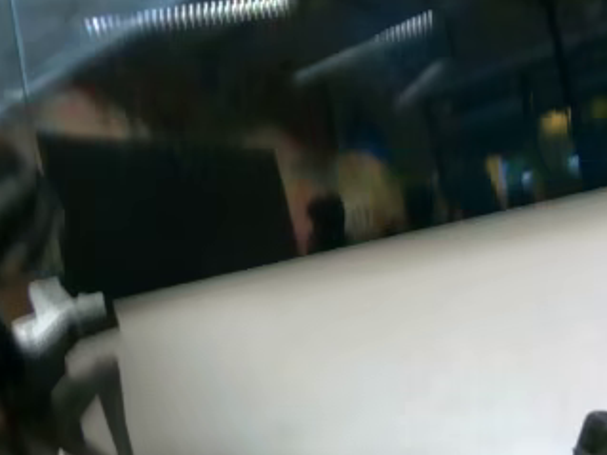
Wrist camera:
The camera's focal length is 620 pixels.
The distance between the lens and pixel (229,225) is one thousand forty-three millimetres.
Of the pair pixel (381,297) and pixel (174,362), the one farther out is pixel (174,362).
Pixel (389,282) sits seven hundred thirty-six millimetres from the camera.
By my estimate, pixel (392,311) is seven hundred thirty-five millimetres from the camera.
Pixel (16,259) appears at a camera distance of three hundred ninety millimetres.
The segment joining pixel (392,311) and pixel (174,362) has a length of three hundred eighty-two millimetres.
